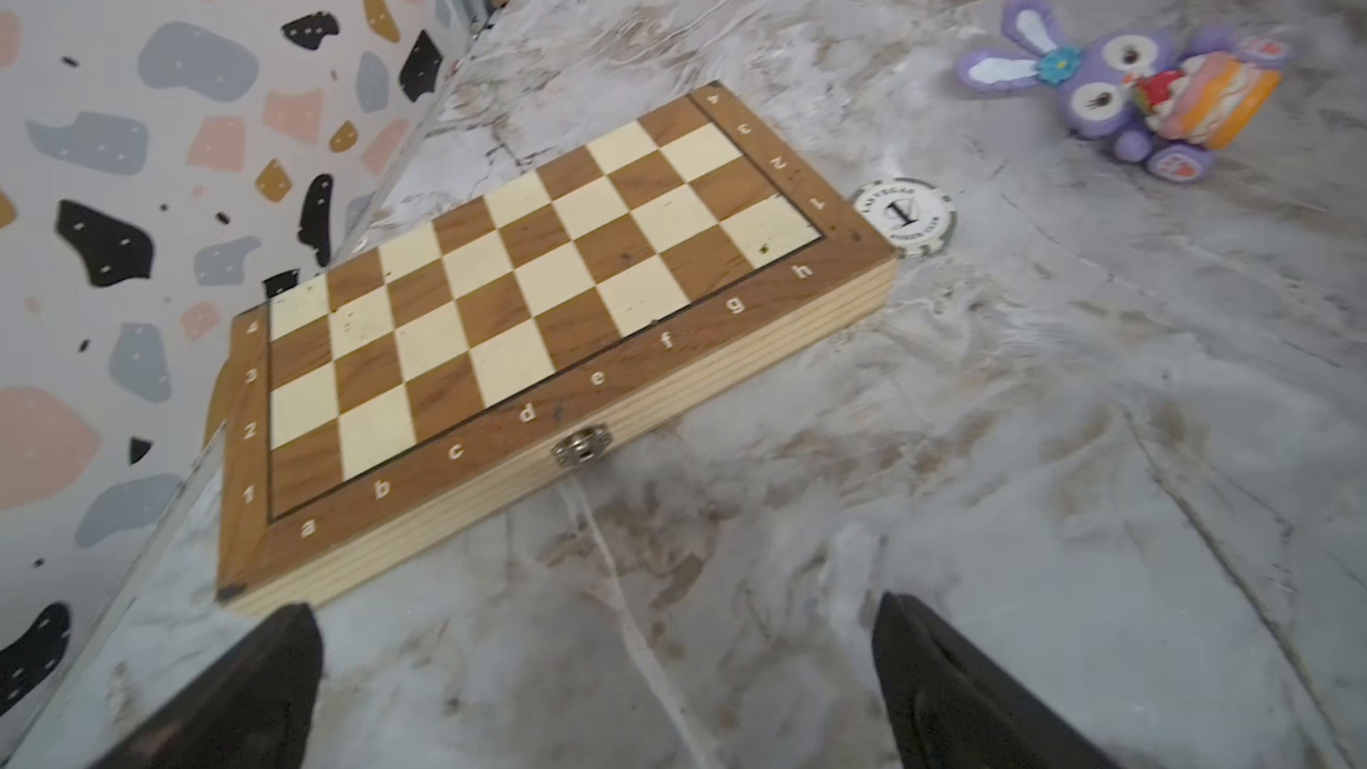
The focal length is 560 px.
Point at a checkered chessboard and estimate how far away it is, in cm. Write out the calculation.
Location: (491, 297)
Opposite edges: (270, 410), (753, 164)
Size in the image = √((753 - 270)² + (410 - 164)²) = 542 px
Real size ≈ 20.7 cm
Depth = focal length × real size / size in the image = 560 × 20.7 / 542 = 21.4 cm
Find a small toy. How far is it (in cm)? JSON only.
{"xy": [1169, 107], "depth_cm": 19.9}
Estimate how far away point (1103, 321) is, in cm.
19.1
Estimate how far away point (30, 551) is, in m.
0.252
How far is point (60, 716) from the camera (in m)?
0.194
